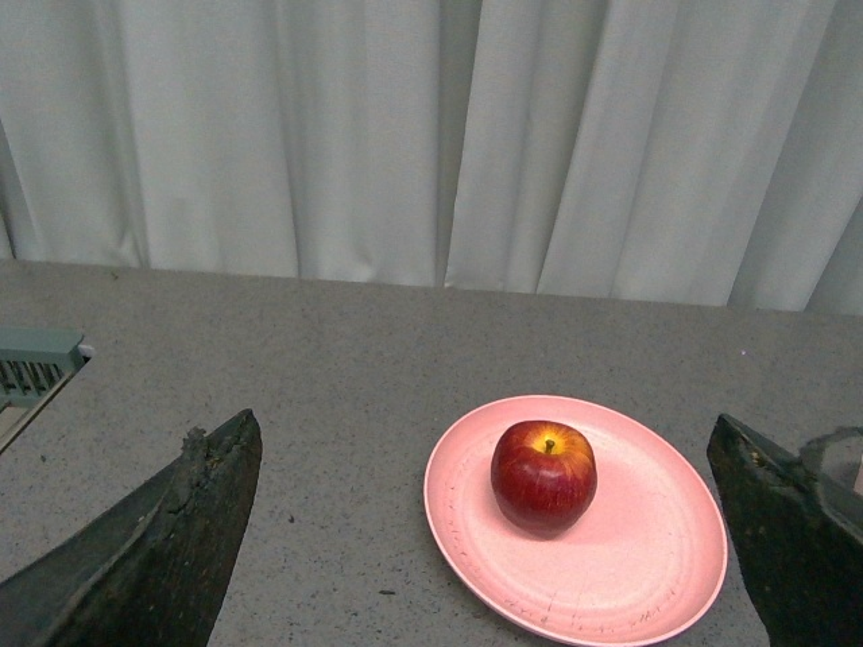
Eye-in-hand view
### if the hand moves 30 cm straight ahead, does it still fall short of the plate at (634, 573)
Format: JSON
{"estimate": false}

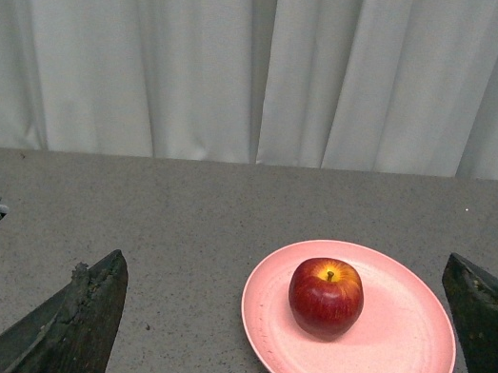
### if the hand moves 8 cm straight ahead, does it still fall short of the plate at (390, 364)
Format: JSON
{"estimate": true}

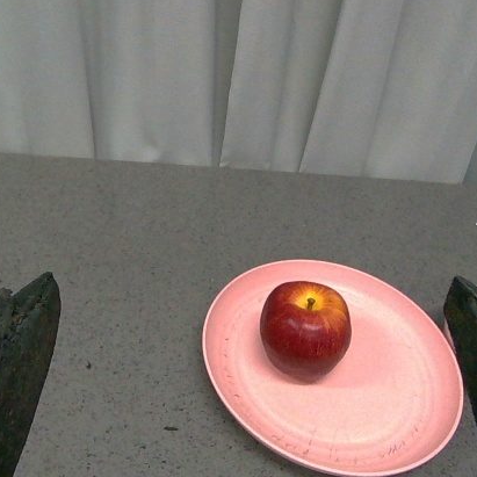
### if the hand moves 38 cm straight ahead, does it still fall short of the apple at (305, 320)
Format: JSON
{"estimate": false}

